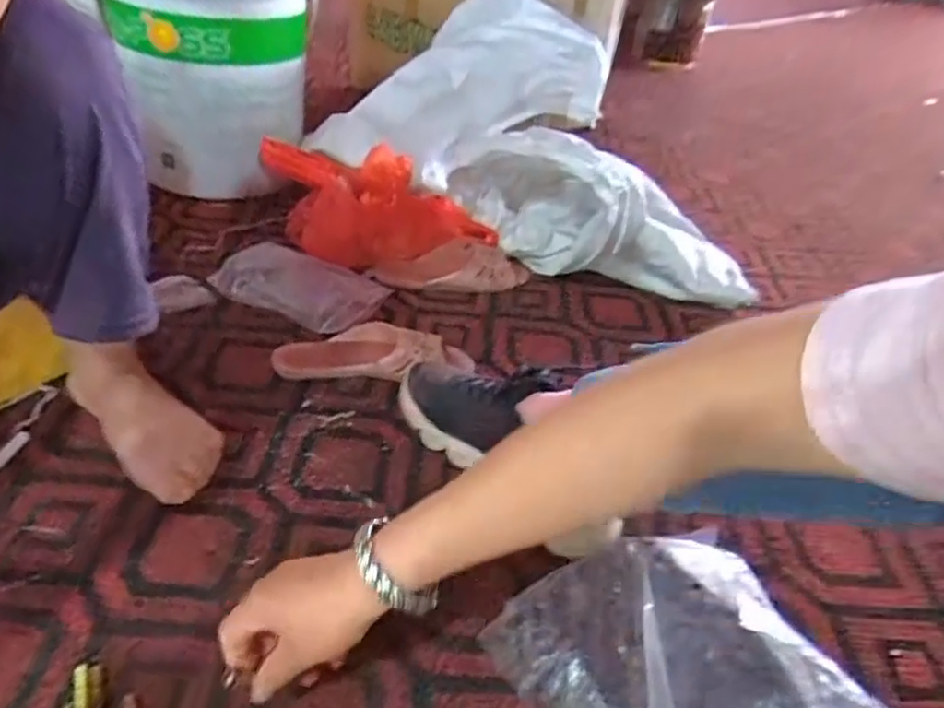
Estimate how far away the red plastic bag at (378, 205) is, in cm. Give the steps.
Edge pixels: (285, 226), (498, 236)
Actual span ≈ 30.8 cm
Apparent span = √((498 − 285)² + (236 − 226)²) = 213 px
Focal length ≈ 650 px
Depth = focal length × actual span ÷ apparent span = 650 × 30.8 ÷ 213 = 94.0 cm
